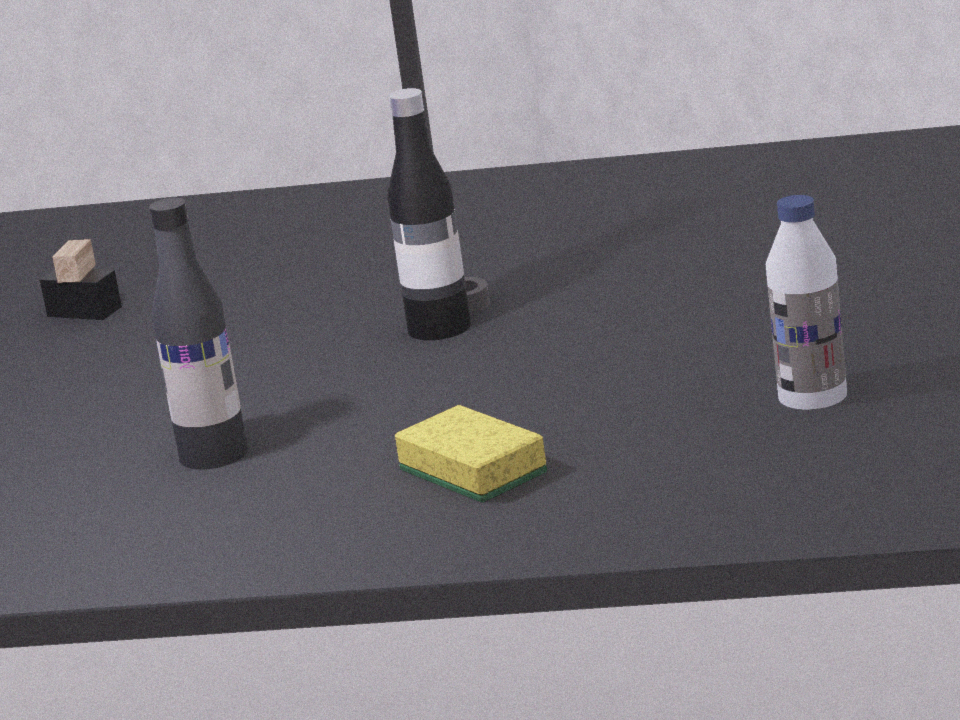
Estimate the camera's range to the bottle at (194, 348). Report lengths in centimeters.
roughly 227 cm
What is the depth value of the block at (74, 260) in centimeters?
roughly 266 cm
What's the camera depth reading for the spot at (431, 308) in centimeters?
roughly 250 cm
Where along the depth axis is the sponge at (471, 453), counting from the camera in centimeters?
roughly 219 cm
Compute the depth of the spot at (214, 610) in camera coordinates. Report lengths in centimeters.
roughly 208 cm
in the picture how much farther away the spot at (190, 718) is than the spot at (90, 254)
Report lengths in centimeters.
roughly 105 cm
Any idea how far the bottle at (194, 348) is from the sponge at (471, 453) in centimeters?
roughly 26 cm
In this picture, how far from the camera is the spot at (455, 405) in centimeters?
roughly 237 cm
